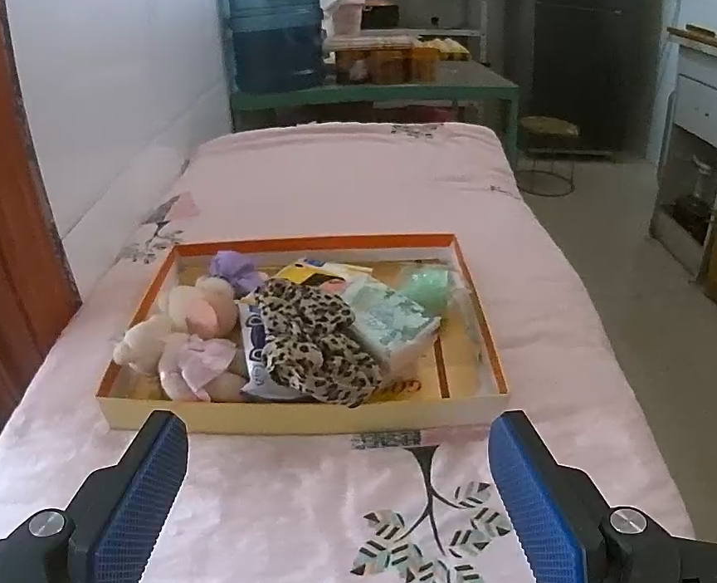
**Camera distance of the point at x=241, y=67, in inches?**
52.4 in.

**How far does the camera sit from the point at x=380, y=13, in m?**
2.153 m.

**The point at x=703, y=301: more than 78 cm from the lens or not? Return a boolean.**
True

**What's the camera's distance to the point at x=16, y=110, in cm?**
38.3 cm.

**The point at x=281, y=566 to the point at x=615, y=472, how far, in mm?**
228 mm.

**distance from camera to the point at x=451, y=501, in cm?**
30.4 cm.

